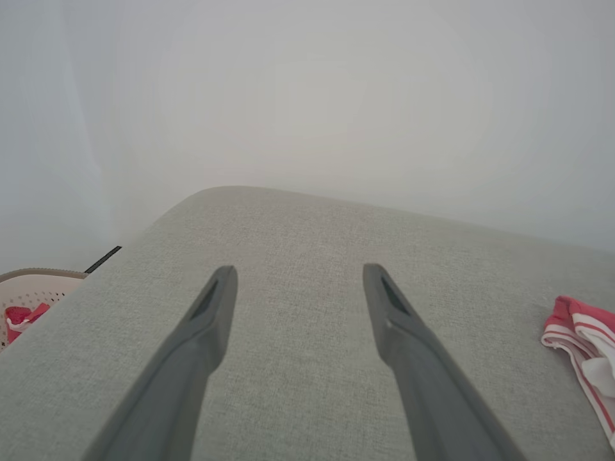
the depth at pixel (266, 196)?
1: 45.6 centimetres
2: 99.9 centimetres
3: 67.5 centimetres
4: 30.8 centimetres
1
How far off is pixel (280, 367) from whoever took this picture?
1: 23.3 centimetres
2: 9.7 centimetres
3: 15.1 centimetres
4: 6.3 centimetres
1
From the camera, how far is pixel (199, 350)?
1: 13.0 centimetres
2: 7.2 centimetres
2
